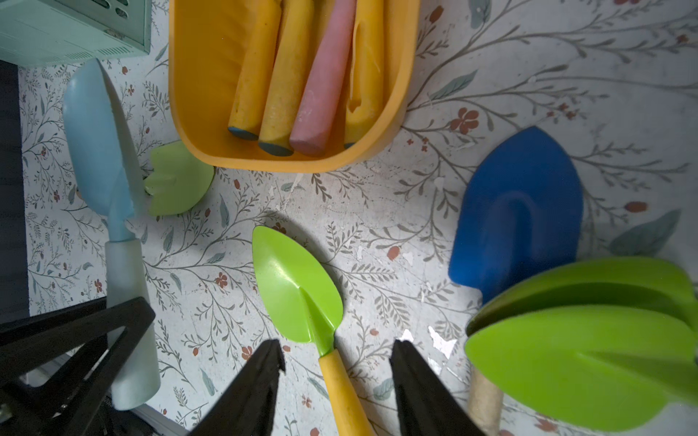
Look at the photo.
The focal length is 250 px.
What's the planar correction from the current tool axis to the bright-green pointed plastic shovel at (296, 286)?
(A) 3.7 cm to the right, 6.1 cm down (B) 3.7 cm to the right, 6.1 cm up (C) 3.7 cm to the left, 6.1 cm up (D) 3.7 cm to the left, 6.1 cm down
(D) 3.7 cm to the left, 6.1 cm down
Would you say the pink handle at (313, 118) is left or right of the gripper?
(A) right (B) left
(B) left
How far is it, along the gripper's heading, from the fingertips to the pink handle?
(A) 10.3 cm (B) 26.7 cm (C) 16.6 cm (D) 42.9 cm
(A) 10.3 cm
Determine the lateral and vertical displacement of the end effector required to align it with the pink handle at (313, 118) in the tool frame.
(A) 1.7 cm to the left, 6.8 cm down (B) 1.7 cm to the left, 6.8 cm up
(B) 1.7 cm to the left, 6.8 cm up
